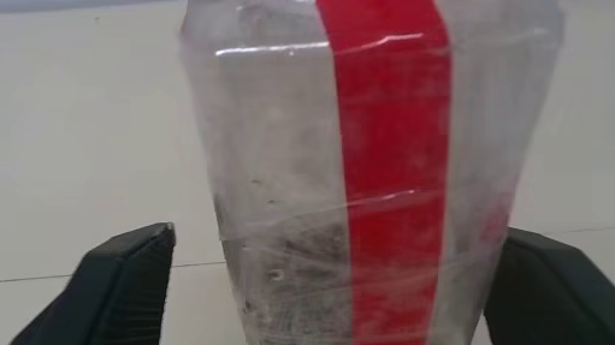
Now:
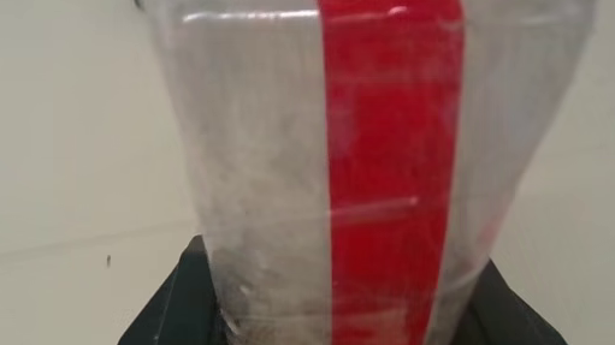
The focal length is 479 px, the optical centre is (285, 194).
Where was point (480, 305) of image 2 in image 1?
on the gripper
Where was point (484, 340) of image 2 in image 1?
on the gripper
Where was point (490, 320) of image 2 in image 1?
on the gripper
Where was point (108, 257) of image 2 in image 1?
hidden
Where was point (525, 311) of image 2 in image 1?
on the gripper
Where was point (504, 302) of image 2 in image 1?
on the gripper
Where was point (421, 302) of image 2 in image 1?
on the gripper
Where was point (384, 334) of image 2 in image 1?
on the gripper
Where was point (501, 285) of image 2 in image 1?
on the gripper
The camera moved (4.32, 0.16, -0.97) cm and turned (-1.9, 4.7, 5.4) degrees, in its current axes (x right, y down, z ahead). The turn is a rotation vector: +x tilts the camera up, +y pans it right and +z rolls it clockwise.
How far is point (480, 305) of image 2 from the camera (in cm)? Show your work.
Match in image 1: it moves with the camera, so can't triangulate
Depth ≈ 6.3 cm
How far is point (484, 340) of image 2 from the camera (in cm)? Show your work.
Match in image 1: it moves with the camera, so can't triangulate
Depth ≈ 6.0 cm
